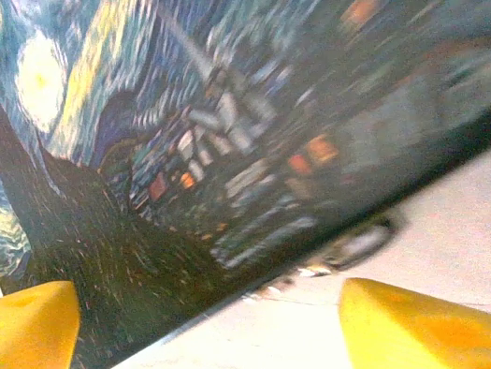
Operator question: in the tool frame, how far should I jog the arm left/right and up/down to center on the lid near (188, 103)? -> Left 0.004 m, up 0.048 m
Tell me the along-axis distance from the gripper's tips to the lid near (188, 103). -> 0.009 m
